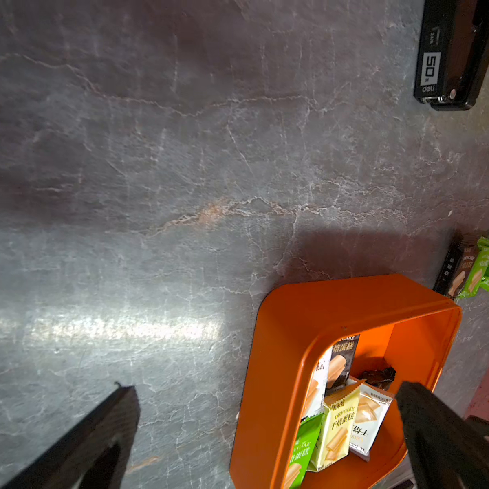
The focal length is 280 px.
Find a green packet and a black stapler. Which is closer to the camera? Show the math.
Green packet: pixel (485, 245), depth ≈ 35.3 cm
Black stapler: pixel (461, 24), depth ≈ 17.9 cm
Depths: 17.9 < 35.3
Closer to the camera: black stapler
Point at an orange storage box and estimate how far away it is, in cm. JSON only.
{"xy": [404, 318], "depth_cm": 19.3}
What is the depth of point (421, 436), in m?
0.08
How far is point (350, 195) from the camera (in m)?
0.21
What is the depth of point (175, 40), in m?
0.12
